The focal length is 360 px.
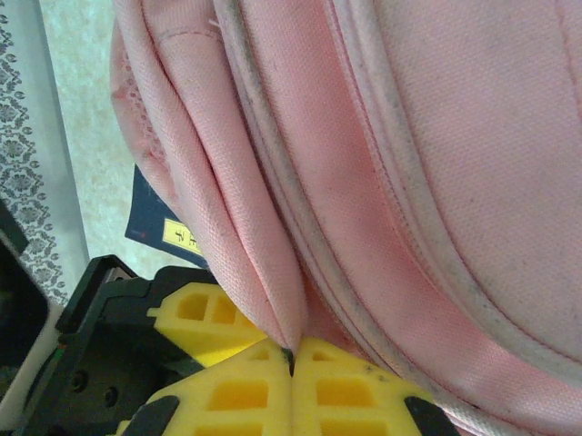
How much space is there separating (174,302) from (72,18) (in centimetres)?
59.8

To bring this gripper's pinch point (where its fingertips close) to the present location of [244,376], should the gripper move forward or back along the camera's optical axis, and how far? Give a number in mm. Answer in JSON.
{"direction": "back", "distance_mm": 22}

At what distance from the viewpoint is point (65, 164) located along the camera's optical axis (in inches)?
26.79

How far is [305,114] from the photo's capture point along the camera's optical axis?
0.287ft

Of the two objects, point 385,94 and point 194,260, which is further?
point 194,260

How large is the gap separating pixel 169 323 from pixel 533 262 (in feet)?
0.351

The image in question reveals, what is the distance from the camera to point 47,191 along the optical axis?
0.666 metres

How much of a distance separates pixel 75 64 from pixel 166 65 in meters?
0.604

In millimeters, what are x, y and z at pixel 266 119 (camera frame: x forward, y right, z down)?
(89, -6, -25)

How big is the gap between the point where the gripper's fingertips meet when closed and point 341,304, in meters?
0.019

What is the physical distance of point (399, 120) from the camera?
0.079 m

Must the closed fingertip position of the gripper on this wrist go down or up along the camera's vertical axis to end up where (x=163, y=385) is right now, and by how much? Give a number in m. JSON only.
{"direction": "down", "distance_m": 0.033}

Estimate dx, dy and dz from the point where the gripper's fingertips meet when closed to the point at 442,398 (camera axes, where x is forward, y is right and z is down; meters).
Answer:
(0.001, 0.040, 0.012)

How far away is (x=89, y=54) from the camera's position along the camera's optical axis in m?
0.526

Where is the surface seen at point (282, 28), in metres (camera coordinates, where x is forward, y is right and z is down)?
(0.084, -0.002, -0.046)

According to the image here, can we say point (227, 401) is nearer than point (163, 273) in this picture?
Yes

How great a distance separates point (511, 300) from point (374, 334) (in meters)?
0.034

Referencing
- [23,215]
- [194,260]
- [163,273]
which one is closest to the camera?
[163,273]

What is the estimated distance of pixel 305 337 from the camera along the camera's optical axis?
0.088m

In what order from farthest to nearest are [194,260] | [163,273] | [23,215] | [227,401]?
[23,215], [194,260], [163,273], [227,401]

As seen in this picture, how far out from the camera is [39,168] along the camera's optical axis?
65.2 centimetres

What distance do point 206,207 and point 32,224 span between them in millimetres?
731

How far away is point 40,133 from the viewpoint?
25.40 inches

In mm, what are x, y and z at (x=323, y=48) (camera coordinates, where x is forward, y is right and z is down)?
(85, 8, -41)

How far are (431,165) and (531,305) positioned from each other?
0.132 ft

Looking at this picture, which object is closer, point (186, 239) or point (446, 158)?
point (446, 158)

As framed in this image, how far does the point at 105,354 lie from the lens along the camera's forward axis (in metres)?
0.124
